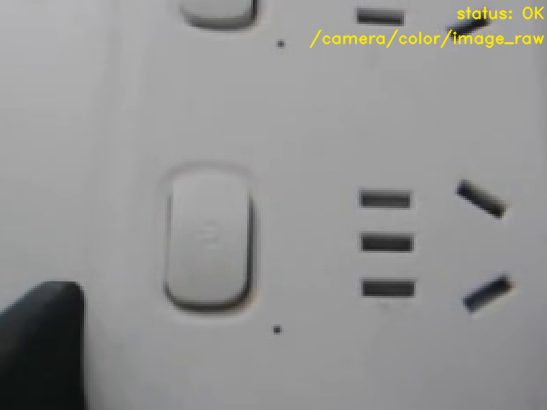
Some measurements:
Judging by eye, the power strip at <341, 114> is 12.6 cm from the camera.
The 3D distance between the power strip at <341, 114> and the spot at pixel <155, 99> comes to 2.7 cm.
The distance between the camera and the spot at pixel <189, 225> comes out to 12.0 cm.
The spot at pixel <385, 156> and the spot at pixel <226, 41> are 2.9 cm apart.
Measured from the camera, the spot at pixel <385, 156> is 12.5 cm away.
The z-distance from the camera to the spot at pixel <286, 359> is 11.6 cm.
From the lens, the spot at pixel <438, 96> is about 12.8 cm away.
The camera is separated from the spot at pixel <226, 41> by 12.8 cm.
